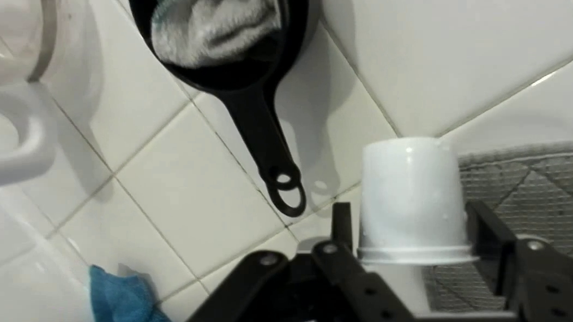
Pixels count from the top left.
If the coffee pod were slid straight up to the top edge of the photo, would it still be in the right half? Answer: yes
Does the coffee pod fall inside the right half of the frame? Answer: yes
